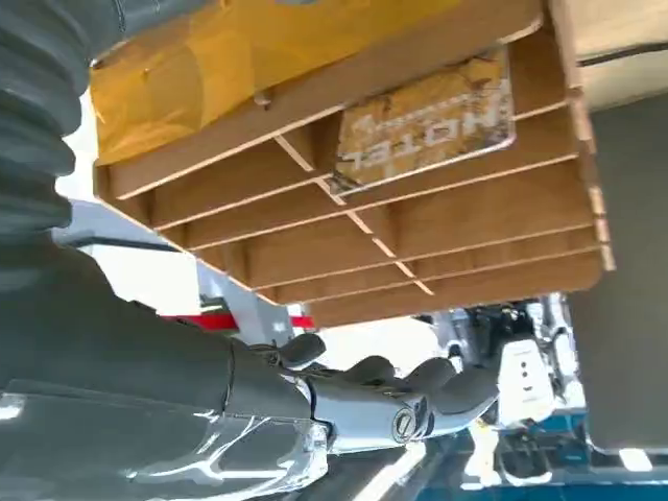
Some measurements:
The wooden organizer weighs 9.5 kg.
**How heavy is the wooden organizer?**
9.5 kg

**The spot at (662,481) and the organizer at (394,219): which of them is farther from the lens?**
spot at (662,481)

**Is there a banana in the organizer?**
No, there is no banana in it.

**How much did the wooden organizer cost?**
Can't tell from the photo.

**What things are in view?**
A wooden divided organizer, a worn card, a robot hand, and a blurry background.

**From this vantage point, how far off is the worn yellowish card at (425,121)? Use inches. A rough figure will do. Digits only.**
5

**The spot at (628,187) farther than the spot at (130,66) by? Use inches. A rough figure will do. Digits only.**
3

